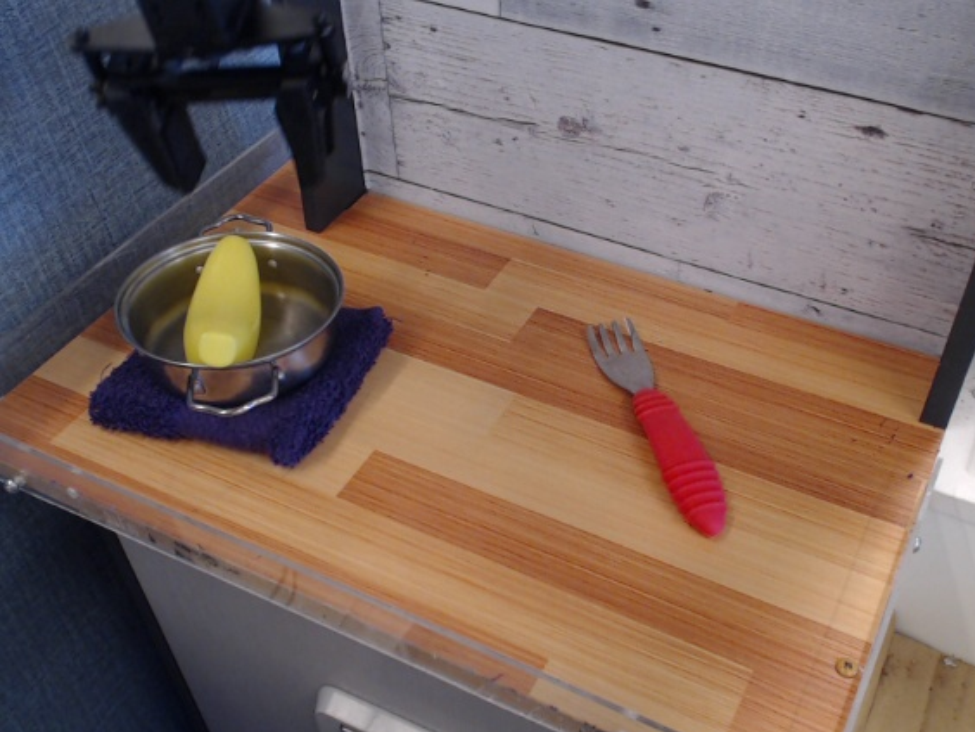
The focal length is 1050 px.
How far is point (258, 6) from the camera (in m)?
0.40
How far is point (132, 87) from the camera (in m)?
0.40
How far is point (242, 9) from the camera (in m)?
0.40
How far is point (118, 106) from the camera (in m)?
0.40
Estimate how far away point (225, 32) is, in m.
0.38
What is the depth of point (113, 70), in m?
0.40
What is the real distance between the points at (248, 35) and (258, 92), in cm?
2.4
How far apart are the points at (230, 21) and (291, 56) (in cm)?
2.4
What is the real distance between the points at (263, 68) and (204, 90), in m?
0.02
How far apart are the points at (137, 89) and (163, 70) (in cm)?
1.8
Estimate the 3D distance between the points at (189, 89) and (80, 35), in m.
0.04
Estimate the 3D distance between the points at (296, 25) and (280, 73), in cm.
2.1
